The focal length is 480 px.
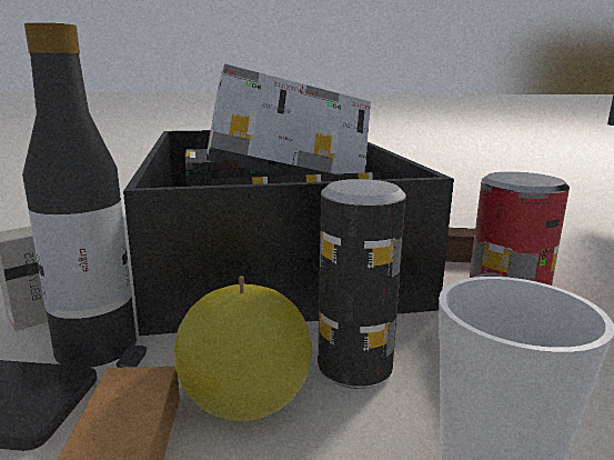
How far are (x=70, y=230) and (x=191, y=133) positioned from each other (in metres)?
0.418

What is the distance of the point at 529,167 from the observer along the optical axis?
110.0cm

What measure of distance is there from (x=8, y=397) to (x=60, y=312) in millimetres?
60

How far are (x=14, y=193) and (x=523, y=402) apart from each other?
2.883 ft

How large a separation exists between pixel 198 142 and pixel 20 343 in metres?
0.408

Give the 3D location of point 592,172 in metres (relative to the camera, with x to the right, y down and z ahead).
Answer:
(0.604, -0.121, 1.044)

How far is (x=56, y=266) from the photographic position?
320mm

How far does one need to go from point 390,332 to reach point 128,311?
0.193 metres

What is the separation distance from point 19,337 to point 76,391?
115mm

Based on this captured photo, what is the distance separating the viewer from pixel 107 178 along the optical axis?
12.68 inches

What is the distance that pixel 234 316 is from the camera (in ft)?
0.886

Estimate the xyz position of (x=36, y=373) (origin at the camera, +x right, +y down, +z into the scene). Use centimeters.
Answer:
(-18.4, 9.7, 32.4)

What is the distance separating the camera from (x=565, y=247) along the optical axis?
1.970 feet

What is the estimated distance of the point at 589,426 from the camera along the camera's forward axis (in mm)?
298

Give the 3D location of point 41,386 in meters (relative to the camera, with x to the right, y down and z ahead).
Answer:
(-0.173, 0.102, 0.311)

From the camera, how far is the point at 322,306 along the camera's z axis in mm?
322

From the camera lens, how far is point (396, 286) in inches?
12.39

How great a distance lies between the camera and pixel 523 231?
429mm

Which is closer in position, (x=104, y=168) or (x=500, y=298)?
(x=500, y=298)
